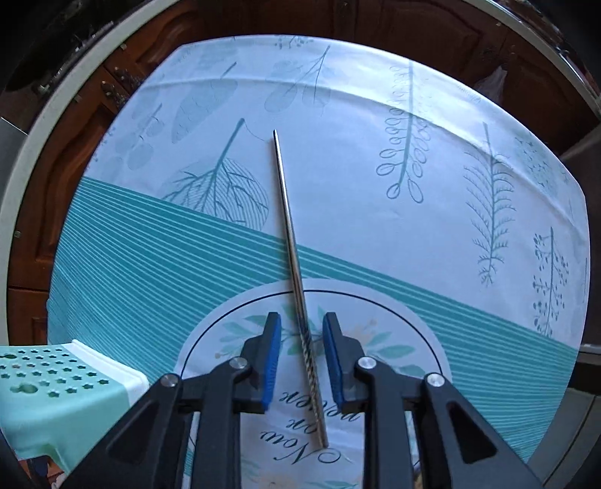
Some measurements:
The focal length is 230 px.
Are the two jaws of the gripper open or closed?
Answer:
Open
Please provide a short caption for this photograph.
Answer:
A robotic gripper is positioned over a slender metal rod lying on a table with a leaf-patterned covering.
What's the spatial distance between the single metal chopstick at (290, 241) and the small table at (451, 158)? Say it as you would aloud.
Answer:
One hundred forty-seven millimetres
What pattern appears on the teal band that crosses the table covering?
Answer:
Thin, light-coloured stripes
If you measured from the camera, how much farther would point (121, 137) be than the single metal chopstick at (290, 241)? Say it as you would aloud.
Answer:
Thirty-six millimetres
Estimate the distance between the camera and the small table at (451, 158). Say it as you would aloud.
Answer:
One hundred forty-five millimetres
